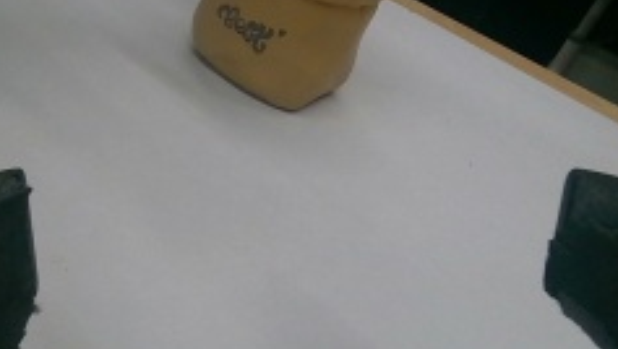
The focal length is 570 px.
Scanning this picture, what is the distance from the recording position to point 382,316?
0.197 m

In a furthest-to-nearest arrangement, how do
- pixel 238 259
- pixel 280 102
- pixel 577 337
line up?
pixel 280 102 > pixel 577 337 > pixel 238 259

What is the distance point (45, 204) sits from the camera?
0.600 ft

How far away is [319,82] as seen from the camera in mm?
275

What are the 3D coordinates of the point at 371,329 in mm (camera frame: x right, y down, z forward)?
(20, 50, 191)

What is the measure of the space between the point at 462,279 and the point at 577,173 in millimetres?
144

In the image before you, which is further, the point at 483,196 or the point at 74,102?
the point at 483,196

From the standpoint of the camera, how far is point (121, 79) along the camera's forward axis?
25.4cm

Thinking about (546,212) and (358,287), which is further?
(546,212)

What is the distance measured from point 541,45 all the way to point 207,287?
166.2 cm

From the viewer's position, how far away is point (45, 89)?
0.230 m

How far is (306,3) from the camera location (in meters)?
0.245

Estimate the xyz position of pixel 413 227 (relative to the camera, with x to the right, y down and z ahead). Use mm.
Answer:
(42, 22, 241)

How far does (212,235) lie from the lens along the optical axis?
0.199 meters

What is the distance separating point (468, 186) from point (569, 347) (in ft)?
0.288

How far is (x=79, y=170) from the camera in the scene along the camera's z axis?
20.0 cm

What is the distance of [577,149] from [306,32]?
19.3 centimetres
